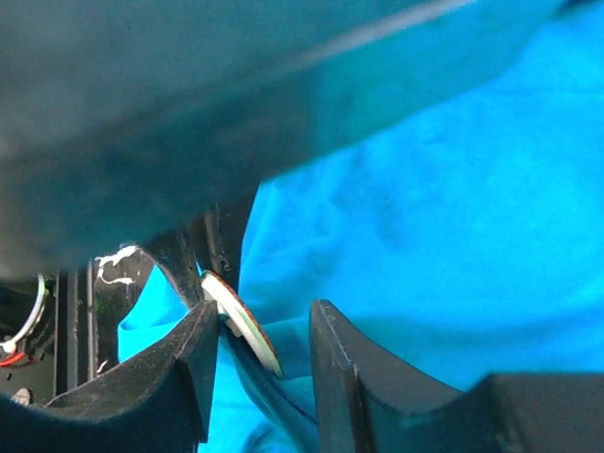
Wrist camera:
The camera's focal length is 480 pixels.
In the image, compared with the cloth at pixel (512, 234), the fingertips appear lower.
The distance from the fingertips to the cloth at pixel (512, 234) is 12.3 cm.
